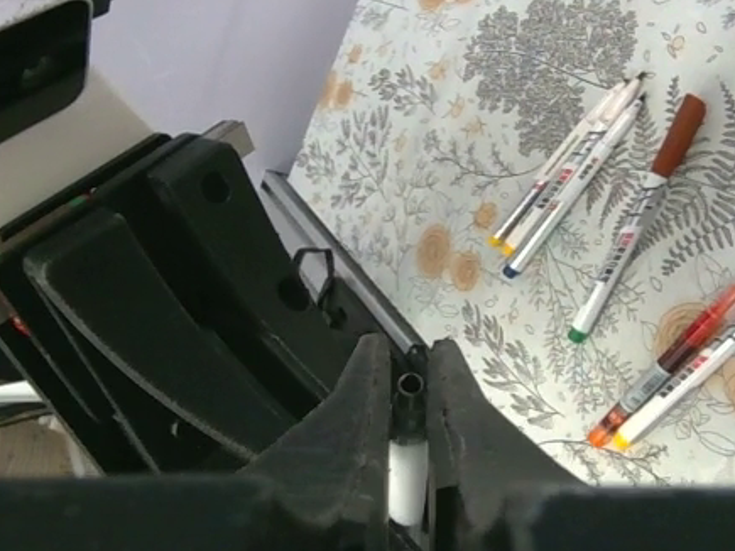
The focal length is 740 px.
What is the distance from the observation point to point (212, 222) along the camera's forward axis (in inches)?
6.92

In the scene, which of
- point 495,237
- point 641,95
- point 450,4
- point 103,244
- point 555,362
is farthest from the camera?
point 450,4

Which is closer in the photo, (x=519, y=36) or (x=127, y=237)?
(x=127, y=237)

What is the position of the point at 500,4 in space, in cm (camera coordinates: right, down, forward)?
(9.3, -18.9, 50.2)

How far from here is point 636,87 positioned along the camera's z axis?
1.271 feet

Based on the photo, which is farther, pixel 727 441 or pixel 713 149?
pixel 713 149

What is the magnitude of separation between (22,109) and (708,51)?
325 millimetres

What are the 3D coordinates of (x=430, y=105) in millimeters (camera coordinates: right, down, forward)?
(48, -130, 555)

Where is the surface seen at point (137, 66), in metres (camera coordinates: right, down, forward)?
(-0.208, -0.190, 0.679)

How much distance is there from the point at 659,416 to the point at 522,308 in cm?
11.8

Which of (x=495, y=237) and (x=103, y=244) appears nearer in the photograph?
(x=103, y=244)

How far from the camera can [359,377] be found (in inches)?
4.63

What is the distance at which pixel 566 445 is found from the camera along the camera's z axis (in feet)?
1.302

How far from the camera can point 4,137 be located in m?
0.170

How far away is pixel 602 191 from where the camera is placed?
0.403m

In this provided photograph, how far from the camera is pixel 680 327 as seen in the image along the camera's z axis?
34.9cm

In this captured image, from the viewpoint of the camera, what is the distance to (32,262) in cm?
15.7

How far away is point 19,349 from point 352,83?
0.520m

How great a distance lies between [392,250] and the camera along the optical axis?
565 millimetres

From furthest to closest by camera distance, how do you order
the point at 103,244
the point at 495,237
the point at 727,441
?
the point at 495,237 → the point at 727,441 → the point at 103,244

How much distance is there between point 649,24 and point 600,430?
223mm

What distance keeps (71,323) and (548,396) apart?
0.303 m

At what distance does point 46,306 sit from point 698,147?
1.020ft
